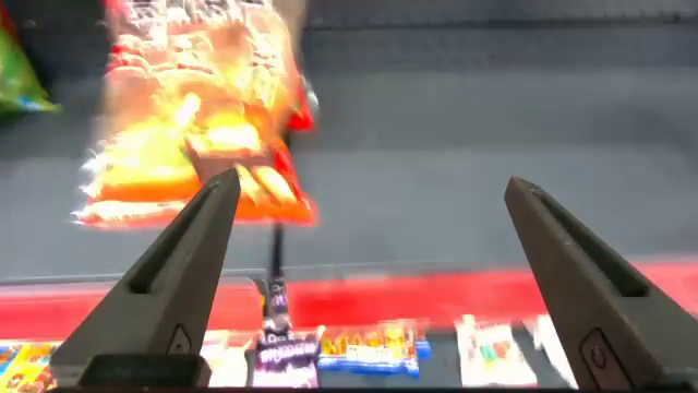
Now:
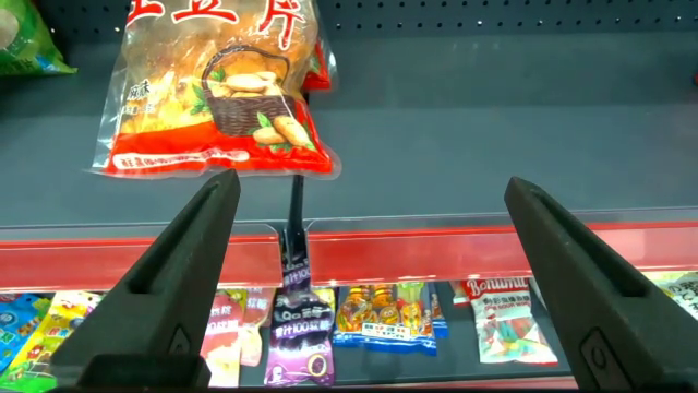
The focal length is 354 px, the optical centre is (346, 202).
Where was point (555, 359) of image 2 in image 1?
[535, 379]
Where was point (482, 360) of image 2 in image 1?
[463, 381]
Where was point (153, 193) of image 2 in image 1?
[135, 242]
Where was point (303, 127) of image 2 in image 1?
[283, 176]
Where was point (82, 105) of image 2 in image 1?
[64, 145]
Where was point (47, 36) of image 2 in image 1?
[31, 74]
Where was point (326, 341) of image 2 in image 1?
[311, 364]
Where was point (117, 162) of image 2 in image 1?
[99, 211]
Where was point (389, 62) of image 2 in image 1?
[369, 100]
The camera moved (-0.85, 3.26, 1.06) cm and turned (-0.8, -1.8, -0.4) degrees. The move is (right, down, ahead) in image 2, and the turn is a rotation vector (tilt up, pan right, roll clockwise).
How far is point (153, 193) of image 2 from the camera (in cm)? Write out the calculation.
Same point in image 1: (135, 242)
Lens distortion: small
Without the rotation = (135, 242) rotated by (0.8, 1.8, 0.4) degrees = (150, 235)
Parallax in y = 235 - 193 = 42 px
Pixels from centre = 235 - 202 = 33 px
Depth = (focal length · move down - pixels from centre · move ahead) / parallax = (354 · 3.26 - 33 · 1.06) / 42 = (1154.04 - 34.98) / 42 = 1119.06 / 42 = 26.6 cm
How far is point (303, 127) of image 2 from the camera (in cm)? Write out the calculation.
Same point in image 1: (283, 176)
Lens distortion: small
Without the rotation = (283, 176) rotated by (0.8, 1.8, 0.4) degrees = (295, 171)
Parallax in y = 171 - 127 = 44 px
Pixels from centre = 171 - 202 = -31 px
Depth = (focal length · move down - pixels from centre · move ahead) / parallax = (354 · 3.26 - (-31) · 1.06) / 44 = (1154.04 - (-32.86)) / 44 = 1186.9 / 44 = 27.0 cm
